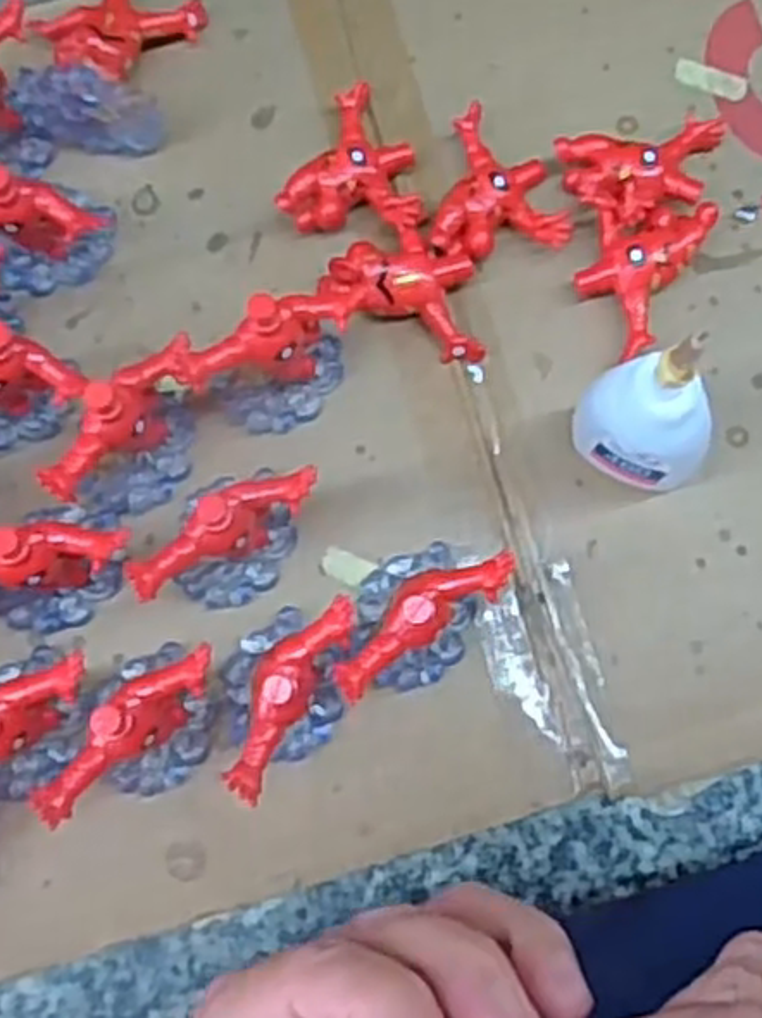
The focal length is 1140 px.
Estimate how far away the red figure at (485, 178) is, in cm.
32.7
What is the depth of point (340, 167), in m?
0.32
